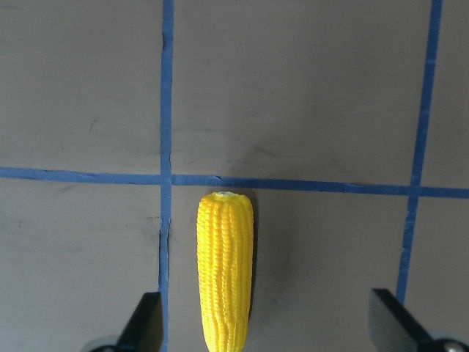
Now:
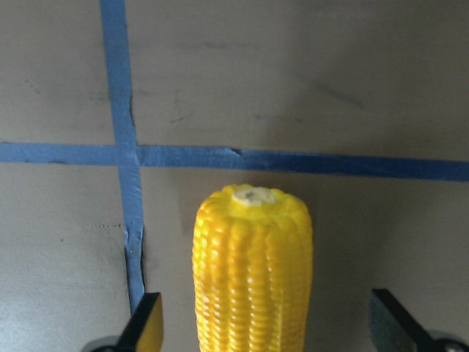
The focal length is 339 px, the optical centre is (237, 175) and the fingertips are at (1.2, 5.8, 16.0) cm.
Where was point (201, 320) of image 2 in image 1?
[200, 255]
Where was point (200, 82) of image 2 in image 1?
[202, 145]
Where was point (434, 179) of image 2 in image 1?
[313, 190]
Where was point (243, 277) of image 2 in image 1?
[219, 224]
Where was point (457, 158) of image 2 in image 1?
[322, 180]
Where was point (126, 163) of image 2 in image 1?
[165, 183]
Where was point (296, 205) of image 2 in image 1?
[244, 198]
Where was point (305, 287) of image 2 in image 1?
[249, 236]
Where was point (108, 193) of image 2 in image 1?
[154, 199]
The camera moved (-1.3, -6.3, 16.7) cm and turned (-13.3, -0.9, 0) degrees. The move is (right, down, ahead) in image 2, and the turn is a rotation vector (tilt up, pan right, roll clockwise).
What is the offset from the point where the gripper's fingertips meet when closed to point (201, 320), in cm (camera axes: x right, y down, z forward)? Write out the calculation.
Same point in image 1: (200, 255)
Lens distortion: small
Corrected for the turn = (200, 255) rotated by (13.3, 0.9, 0) degrees = (206, 175)
Disparity in y = 175 - 320 = -145 px
Pixels from centre = 175 - 175 = 0 px
Depth = (focal length * move down - pixels from centre * move ahead) / disparity = (339 * (-6.3) - 0 * 16.7) / (-145) = (-2135.7 - 0) / (-145) = -2135.7 / (-145) = 14.7 cm
Right of the camera = (x - centre x) * depth / focal length = (201 - 237) * 14.7 / 339 = -1.6 cm
Down from the camera = (y - centre y) * depth / focal length = (320 - 175) * 14.7 / 339 = 6.3 cm
From the fingertips = (right, down, depth) - fingertips = (-1.6, 6.3, 14.7) - (1.2, 5.8, 16.0) = (-2.8, 0.5, -1.3) cm
Would closing now pinch that exact spot? maybe
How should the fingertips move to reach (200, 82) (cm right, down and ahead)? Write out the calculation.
Same point in image 1: (202, 145)
Lens distortion: small
Corrected for the turn = (202, 145) rotated by (13.3, 0.9, 0) degrees = (206, 63)
Disparity in y = 63 - 82 = -19 px
Pixels from centre = 63 - 175 = -112 px
Depth = (focal length * move down - pixels from centre * move ahead) / disparity = (339 * (-6.3) - (-112) * 16.7) / (-19) = (-2135.7 - (-1870.4)) / (-19) = -265.3 / (-19) = 14.0 cm
Right of the camera = (x - centre x) * depth / focal length = (200 - 237) * 14.0 / 339 = -1.5 cm
Down from the camera = (y - centre y) * depth / focal length = (82 - 175) * 14.0 / 339 = -3.8 cm
From the fingertips = (right, down, depth) - fingertips = (-1.5, -3.8, 14.0) - (1.2, 5.8, 16.0) = (-2.7, -9.6, -2.0) cm
Would closing now pinch that exact spot? no
